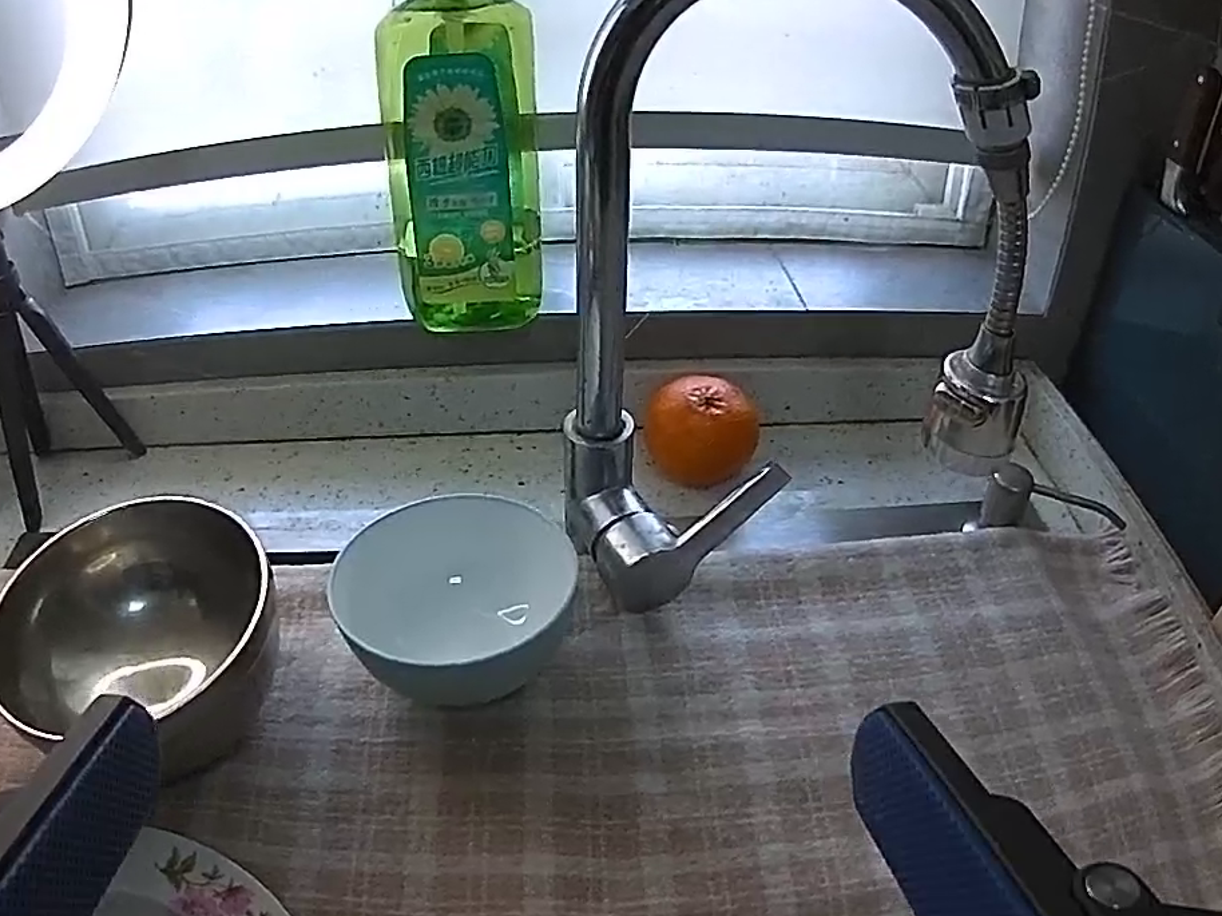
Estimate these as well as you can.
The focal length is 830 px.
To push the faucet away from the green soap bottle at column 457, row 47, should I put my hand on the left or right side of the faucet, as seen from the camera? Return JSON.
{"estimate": "left"}
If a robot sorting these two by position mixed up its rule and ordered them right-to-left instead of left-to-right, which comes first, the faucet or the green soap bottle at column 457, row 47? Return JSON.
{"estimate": "the faucet"}
